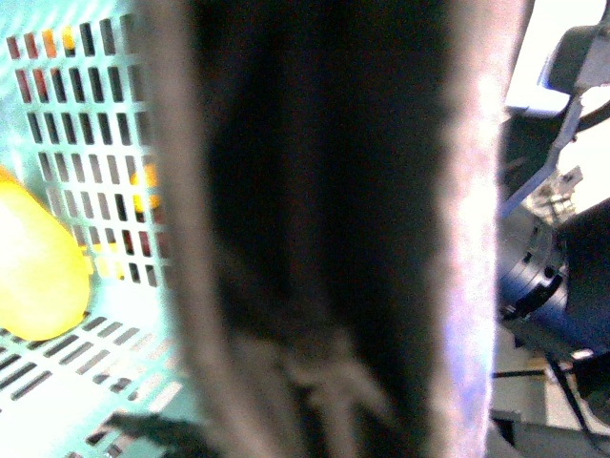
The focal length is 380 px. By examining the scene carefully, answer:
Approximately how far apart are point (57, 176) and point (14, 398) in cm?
14.8

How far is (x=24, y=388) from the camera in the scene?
0.229m

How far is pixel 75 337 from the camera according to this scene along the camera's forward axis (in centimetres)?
26.0

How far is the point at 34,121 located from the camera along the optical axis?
0.869ft

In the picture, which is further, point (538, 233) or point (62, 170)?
point (62, 170)

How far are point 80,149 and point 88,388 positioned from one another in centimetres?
15.8

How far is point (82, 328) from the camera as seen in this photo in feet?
0.887

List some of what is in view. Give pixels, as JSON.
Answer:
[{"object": "blurry handle", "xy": [324, 230]}]

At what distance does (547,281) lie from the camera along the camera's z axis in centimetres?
17.5

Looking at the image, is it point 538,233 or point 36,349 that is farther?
point 36,349

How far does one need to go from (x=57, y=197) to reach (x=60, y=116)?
59 mm

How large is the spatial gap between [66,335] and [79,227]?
0.254 feet

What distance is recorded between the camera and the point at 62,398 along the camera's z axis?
0.724 feet

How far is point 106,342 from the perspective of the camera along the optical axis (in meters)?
0.253

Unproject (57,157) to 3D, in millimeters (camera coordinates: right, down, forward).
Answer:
(-176, -55, 269)

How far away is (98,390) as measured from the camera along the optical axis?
0.221 metres

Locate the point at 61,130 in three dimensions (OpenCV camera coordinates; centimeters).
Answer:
(-17.0, -7.3, 26.3)
